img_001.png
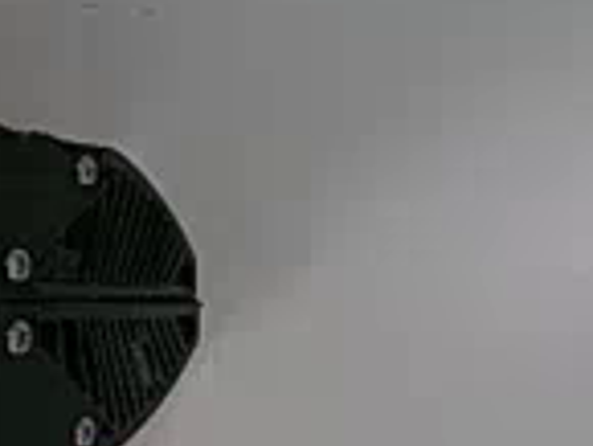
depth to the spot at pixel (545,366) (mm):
286
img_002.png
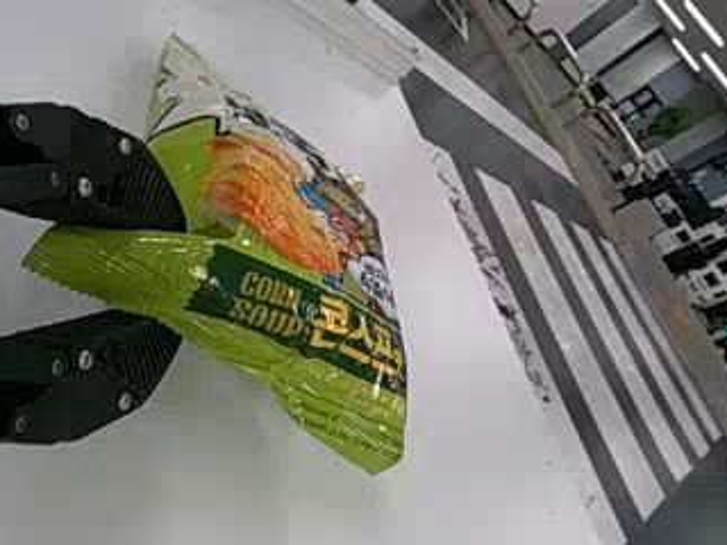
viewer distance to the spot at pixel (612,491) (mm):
2427
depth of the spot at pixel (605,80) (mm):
13140
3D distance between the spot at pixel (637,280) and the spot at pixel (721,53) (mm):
6410
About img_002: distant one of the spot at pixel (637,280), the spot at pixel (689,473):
spot at pixel (637,280)
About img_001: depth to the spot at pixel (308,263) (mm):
249
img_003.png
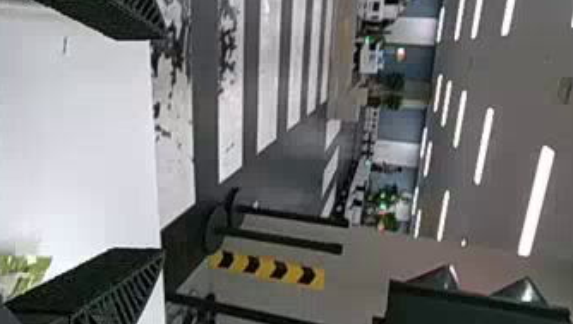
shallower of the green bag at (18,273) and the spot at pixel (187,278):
green bag at (18,273)
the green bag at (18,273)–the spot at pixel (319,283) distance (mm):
2216
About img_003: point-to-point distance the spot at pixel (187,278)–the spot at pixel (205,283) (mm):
295
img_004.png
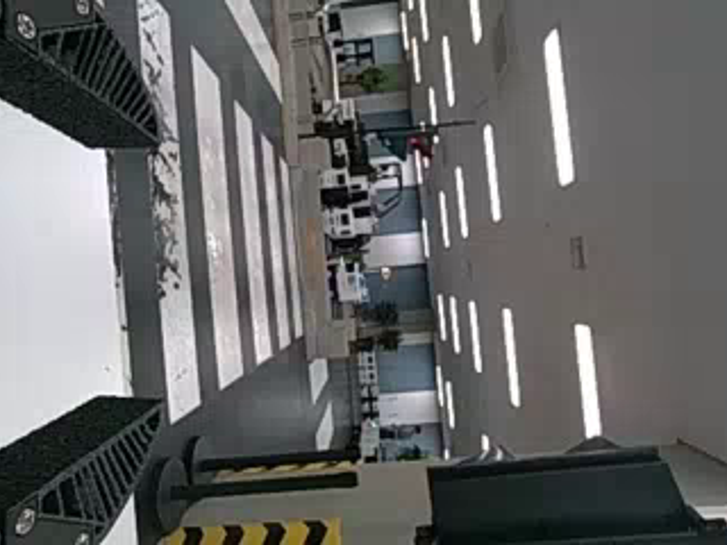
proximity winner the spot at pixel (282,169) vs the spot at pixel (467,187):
spot at pixel (282,169)
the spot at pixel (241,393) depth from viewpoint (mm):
3560
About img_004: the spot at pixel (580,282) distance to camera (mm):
4079
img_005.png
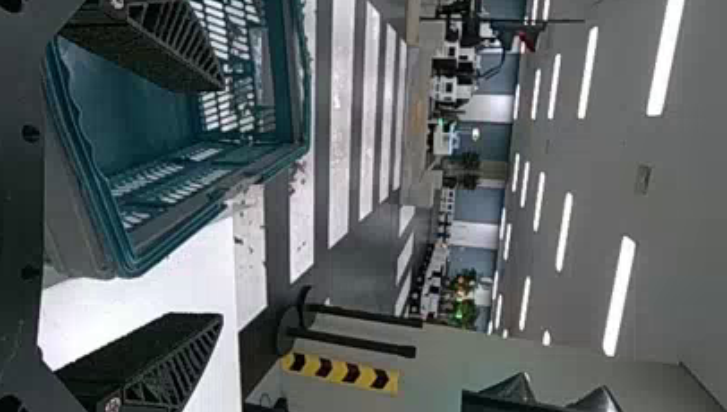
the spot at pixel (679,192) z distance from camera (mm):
2925
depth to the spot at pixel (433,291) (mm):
9941
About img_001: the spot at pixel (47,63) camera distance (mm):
216
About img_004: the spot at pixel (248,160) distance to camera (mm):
4404
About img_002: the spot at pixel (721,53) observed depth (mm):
9353
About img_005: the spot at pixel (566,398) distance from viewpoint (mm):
2324
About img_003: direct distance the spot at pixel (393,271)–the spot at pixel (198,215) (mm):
1352
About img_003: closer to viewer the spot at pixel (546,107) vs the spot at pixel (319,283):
spot at pixel (319,283)
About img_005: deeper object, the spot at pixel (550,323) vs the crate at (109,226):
spot at pixel (550,323)
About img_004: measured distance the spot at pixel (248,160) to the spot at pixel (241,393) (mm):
2086
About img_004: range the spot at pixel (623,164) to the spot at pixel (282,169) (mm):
3921
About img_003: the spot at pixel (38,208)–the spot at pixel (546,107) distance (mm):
4505
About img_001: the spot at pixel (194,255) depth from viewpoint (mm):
239
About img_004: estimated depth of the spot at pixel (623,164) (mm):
3234
